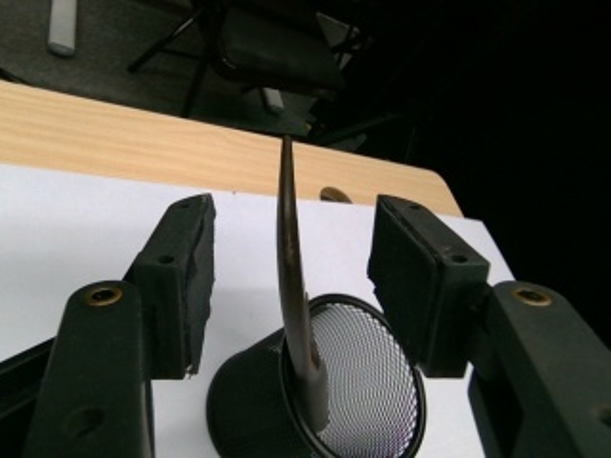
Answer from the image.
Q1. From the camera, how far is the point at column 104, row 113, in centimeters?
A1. The point at column 104, row 113 sits about 35.2 centimeters away.

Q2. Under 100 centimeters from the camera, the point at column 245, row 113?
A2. No.

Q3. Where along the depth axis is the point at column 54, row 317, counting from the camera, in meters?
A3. 0.230 meters or so.

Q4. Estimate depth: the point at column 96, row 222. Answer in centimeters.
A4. 27.5 centimeters from the camera.

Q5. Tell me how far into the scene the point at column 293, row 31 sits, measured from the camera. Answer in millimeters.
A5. About 1073 millimeters from the camera.

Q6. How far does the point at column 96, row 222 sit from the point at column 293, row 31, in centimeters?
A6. Straight line: 95.3 centimeters.

